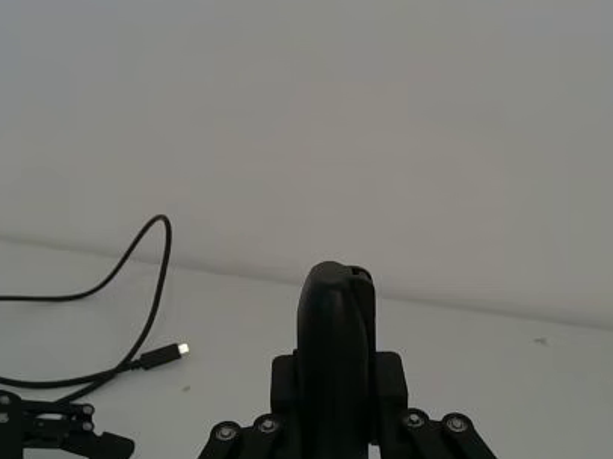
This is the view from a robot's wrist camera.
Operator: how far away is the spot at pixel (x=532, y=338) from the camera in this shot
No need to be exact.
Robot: Approximately 0.43 meters.
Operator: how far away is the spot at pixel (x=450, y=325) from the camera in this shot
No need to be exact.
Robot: Approximately 0.44 meters.
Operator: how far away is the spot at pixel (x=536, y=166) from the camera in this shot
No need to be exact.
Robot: Approximately 0.42 meters.
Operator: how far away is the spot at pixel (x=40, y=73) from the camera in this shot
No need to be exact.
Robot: Approximately 0.48 meters.
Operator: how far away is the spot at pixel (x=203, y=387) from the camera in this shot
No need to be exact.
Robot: Approximately 0.38 meters.
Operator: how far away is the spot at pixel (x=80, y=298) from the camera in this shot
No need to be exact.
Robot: Approximately 0.46 meters.
